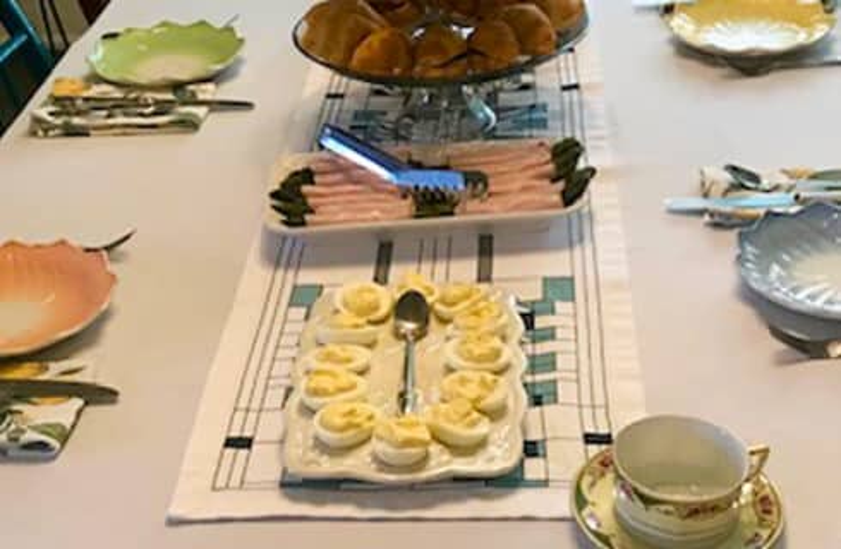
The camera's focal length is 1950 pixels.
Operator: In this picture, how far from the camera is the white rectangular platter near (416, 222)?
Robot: Roughly 2051 millimetres
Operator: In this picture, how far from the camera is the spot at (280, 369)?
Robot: Roughly 1894 millimetres
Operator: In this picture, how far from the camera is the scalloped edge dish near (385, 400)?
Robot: Roughly 1793 millimetres
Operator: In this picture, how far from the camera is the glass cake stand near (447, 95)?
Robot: Roughly 2305 millimetres
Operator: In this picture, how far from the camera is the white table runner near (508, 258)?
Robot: Roughly 2038 millimetres
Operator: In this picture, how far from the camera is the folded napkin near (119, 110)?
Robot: Roughly 2388 millimetres
